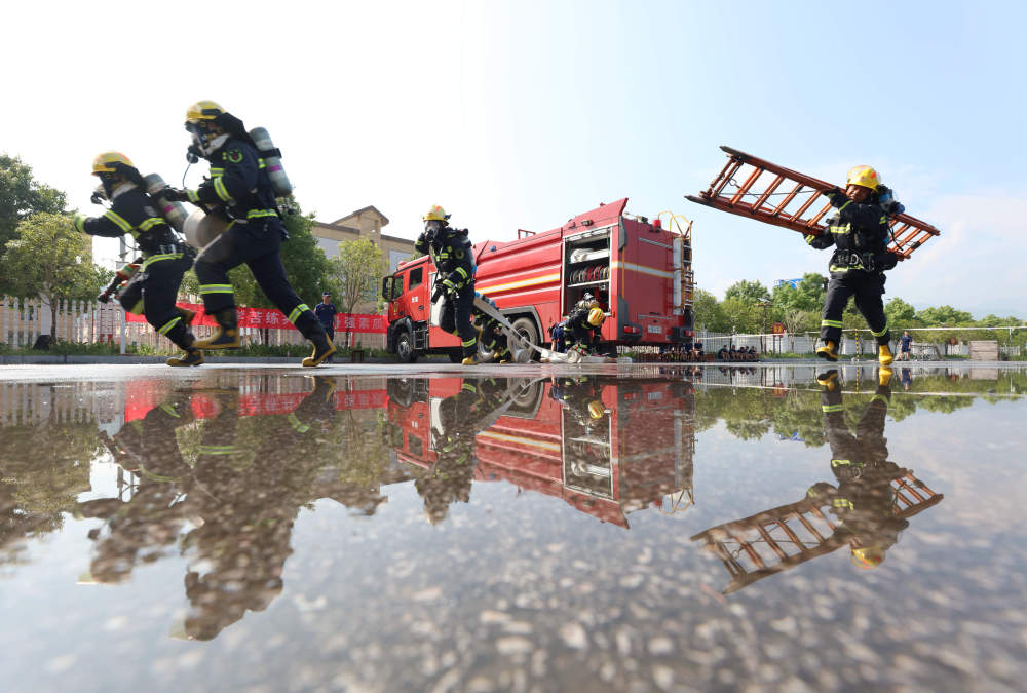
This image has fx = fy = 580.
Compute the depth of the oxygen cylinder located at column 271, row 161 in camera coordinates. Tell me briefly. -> Maybe 3.68 m.
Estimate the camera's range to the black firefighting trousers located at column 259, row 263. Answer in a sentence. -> It's about 3.76 m away.
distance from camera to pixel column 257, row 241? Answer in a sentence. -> I'd estimate 3.67 m.
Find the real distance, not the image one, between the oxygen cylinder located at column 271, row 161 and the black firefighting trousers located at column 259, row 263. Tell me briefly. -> Around 0.65 m.
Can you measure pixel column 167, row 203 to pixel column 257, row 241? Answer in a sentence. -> I'd say 0.86 m.
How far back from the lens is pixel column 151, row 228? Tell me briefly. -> Estimated at 3.83 m.
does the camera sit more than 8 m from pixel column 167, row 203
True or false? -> false
